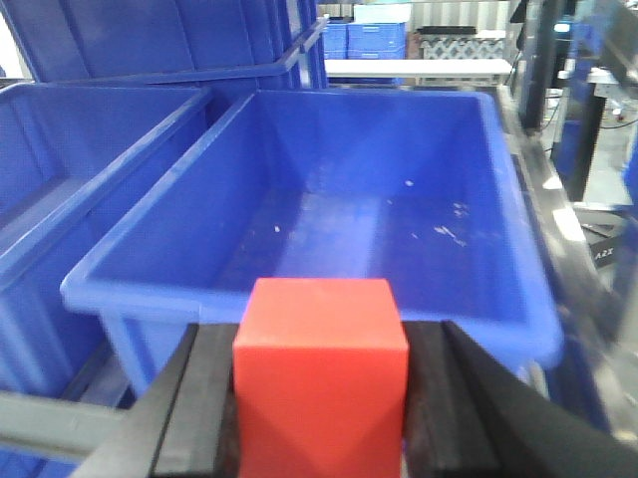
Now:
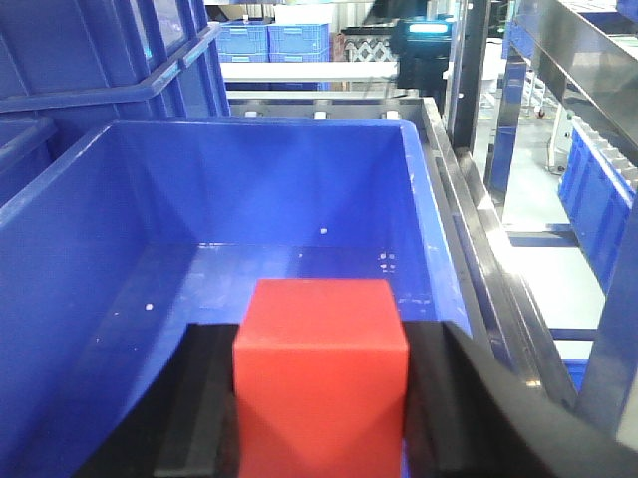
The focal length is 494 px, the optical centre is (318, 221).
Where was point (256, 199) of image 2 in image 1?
[357, 155]
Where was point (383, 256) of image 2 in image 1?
[458, 206]
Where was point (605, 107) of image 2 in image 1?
out of view
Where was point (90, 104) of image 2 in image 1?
[238, 77]
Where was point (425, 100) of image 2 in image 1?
[498, 87]
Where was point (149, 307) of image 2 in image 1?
[277, 229]
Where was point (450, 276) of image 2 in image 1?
[512, 189]
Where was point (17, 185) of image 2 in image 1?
[189, 133]
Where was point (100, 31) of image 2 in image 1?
[252, 22]
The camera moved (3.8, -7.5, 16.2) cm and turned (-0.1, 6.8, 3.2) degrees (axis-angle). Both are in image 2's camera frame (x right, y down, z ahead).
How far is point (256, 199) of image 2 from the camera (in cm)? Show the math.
In image 1: (357, 155)
Lens distortion: small
With the camera's turn undone = (357, 155) rotated by (0.1, -6.8, -3.2) degrees = (295, 154)
Shift in y = 154 − 199 = -45 px
Pixels from centre = 154 − 221 = -67 px
Depth = (focal length × move down − pixels from centre × move ahead) / shift = (494 × (-7.5) − (-67) × 16.2) / (-45) = (-3705 − (-1085.4)) / (-45) = -2619.6 / (-45) = 58.2 cm
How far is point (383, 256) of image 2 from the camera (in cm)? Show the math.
In image 1: (458, 206)
Lens distortion: small
With the camera's turn undone = (458, 206) rotated by (0.1, -6.8, -3.2) degrees = (395, 200)
Shift in y = 200 − 256 = -56 px
Pixels from centre = 200 − 221 = -21 px
Depth = (focal length × move down − pixels from centre × move ahead) / shift = (494 × (-7.5) − (-21) × 16.2) / (-56) = (-3705 − (-340.2)) / (-56) = -3364.8 / (-56) = 60.1 cm
